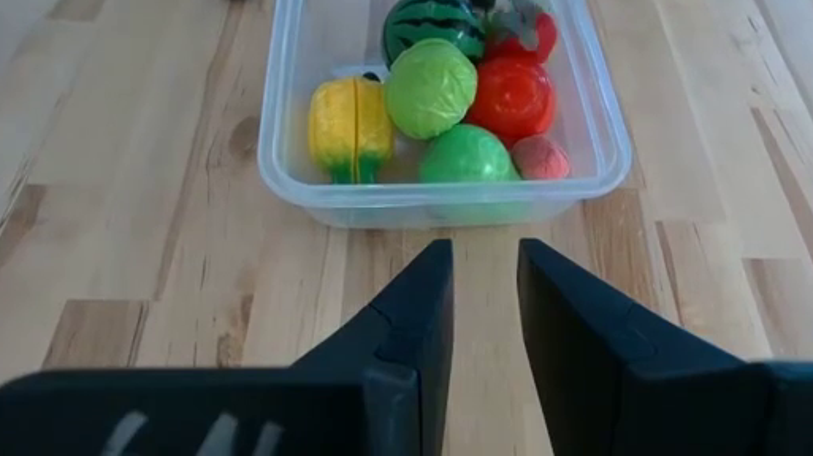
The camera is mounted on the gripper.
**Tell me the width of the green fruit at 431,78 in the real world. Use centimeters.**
4.8

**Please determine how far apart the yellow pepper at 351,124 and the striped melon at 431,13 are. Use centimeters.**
8.3

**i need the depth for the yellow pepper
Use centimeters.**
26.8

